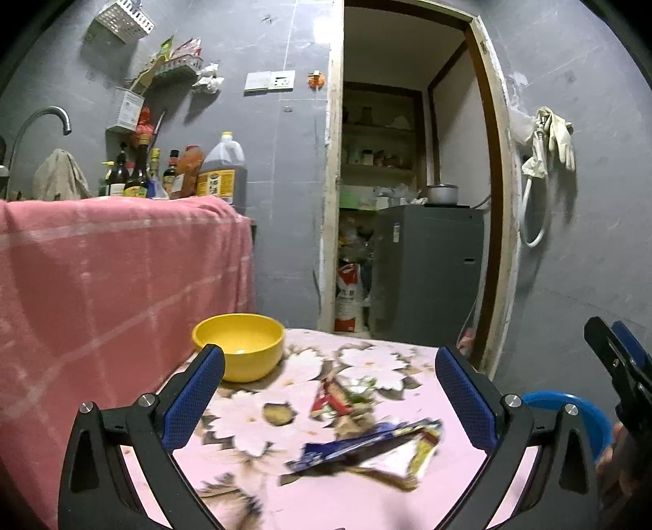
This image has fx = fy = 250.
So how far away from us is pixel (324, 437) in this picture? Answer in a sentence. Seen from the camera, pixel (324, 437) lies at a depth of 22.8 cm.
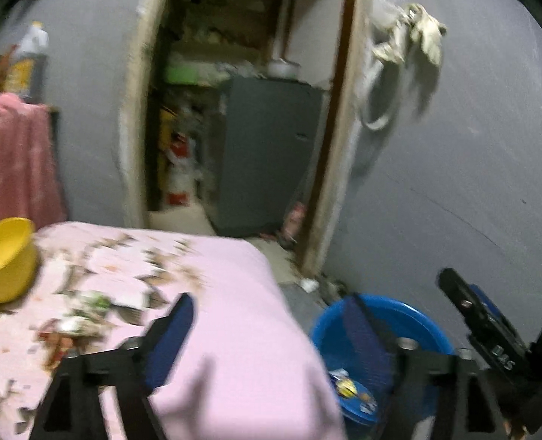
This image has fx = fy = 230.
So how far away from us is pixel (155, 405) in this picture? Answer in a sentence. Seen from the camera, pixel (155, 405) lies at a depth of 11.2 cm.
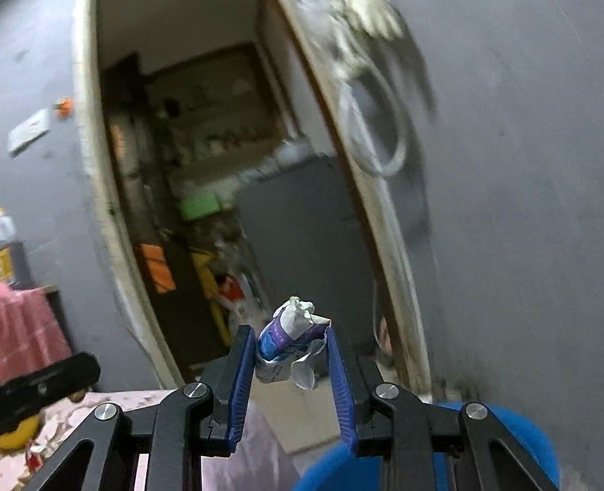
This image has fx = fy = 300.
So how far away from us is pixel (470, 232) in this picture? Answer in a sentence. Seen from the camera, pixel (470, 232) lies at a depth of 61.7 cm.
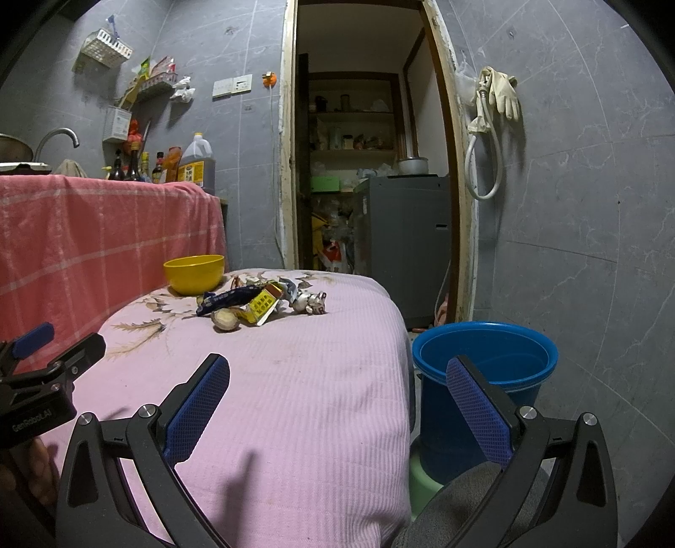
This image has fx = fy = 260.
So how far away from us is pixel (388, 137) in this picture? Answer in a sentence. Seen from the camera, pixel (388, 137) lies at a depth of 197.2 cm.
